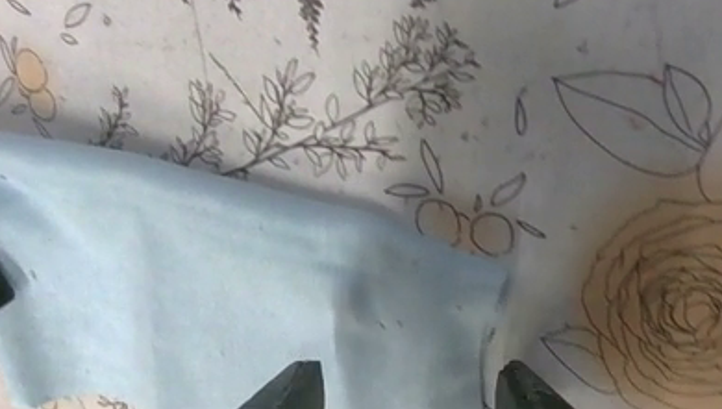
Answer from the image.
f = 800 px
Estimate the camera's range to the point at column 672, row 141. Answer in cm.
12.2
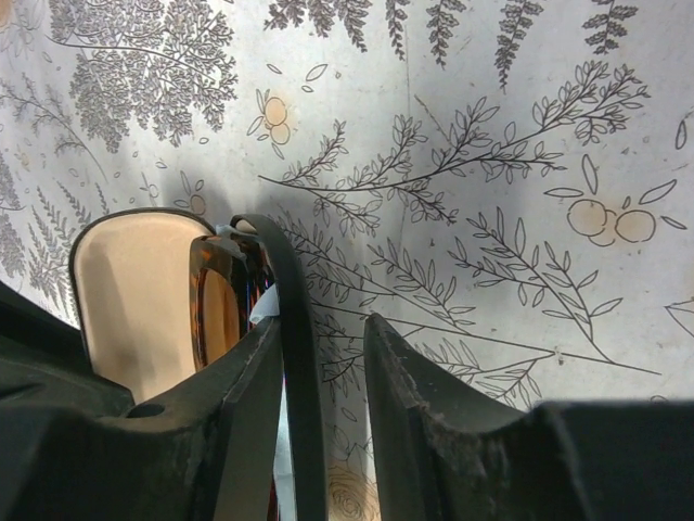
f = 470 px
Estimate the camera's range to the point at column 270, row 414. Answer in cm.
10.7
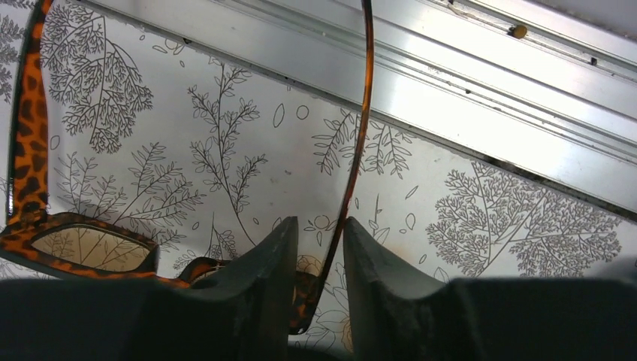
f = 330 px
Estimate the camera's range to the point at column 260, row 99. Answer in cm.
15.1
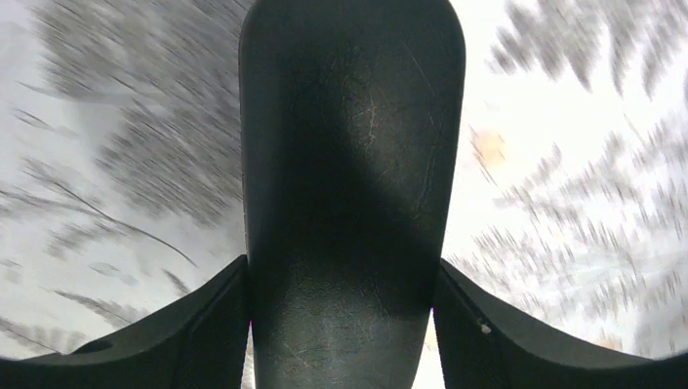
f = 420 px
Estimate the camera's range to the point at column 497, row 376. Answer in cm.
8.1
